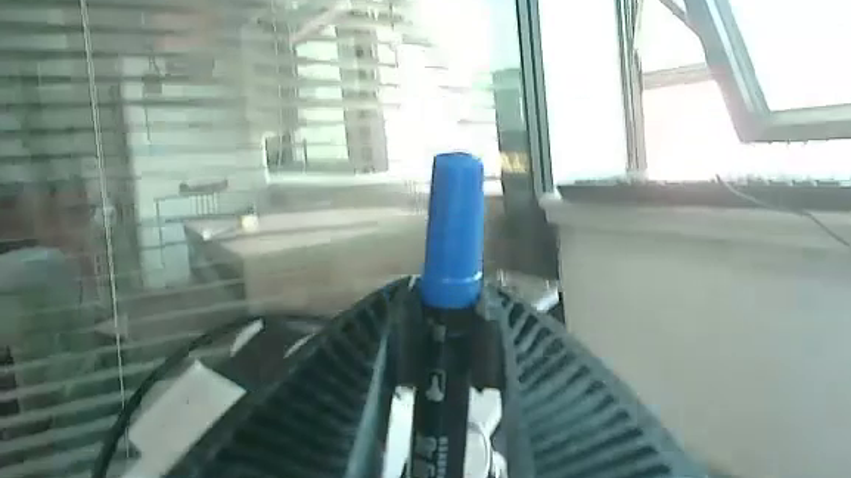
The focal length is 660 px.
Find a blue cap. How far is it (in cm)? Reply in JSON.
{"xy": [453, 229], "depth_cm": 12.0}
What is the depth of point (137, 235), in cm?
68.4
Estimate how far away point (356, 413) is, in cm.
9.1
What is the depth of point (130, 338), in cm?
68.1
